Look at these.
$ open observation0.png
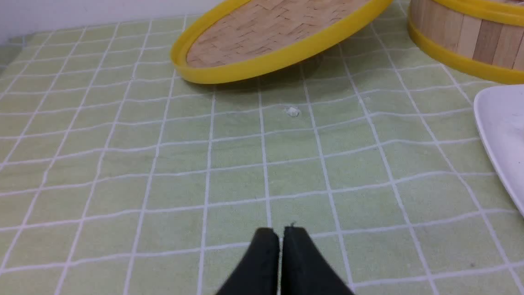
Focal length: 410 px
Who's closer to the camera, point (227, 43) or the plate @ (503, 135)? The plate @ (503, 135) is closer.
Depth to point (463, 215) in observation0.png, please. The camera is 28.3 centimeters from point (463, 215) in observation0.png.
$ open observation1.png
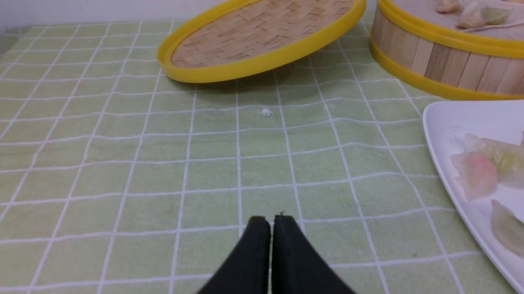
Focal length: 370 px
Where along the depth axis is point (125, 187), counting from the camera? Maybe 31.9 centimeters.
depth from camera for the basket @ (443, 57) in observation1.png Close to 38.7 centimeters.
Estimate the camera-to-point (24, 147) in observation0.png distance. Depth: 40.3 centimeters.
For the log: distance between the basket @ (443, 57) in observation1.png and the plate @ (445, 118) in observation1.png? Around 7.7 centimeters.
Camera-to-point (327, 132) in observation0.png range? Around 36.6 centimeters.
